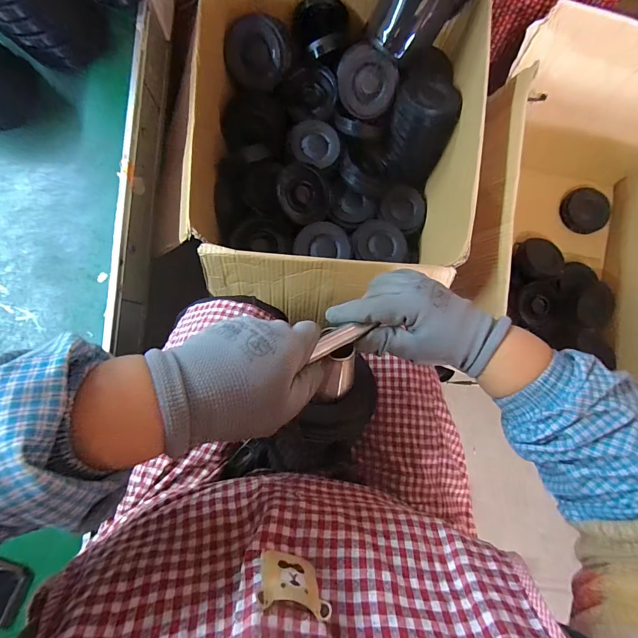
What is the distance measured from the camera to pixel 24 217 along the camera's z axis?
47.8 cm

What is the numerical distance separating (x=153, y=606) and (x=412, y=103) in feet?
2.680

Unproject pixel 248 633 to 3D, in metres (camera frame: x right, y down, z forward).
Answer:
(-0.034, 0.153, 0.160)

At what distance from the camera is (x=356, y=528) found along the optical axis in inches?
9.14

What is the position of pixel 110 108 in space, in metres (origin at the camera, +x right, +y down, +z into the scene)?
(-0.310, -0.313, 0.490)

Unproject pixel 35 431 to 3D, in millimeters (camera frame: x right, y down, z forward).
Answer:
(-119, 48, 139)

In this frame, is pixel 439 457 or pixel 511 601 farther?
pixel 439 457

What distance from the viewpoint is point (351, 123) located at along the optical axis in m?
0.718

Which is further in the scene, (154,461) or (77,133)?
(77,133)

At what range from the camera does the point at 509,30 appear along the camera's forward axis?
70.7 centimetres

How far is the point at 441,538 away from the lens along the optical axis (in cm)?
23.8

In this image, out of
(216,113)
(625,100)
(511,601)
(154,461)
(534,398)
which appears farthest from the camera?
(625,100)

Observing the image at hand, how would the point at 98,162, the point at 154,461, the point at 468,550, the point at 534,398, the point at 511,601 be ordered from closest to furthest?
the point at 511,601, the point at 468,550, the point at 534,398, the point at 154,461, the point at 98,162

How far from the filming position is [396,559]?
220 mm

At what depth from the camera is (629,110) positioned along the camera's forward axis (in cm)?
74.3

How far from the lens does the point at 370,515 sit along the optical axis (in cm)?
24.7

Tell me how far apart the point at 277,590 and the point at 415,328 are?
21.0 centimetres

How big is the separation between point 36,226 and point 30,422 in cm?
47.6

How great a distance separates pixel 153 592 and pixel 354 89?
82.5 centimetres

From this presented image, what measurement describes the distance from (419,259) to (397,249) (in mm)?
80

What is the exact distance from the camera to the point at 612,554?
0.771ft

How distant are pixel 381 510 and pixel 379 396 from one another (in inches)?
5.78

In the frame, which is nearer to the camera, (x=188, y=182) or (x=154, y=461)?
(x=154, y=461)
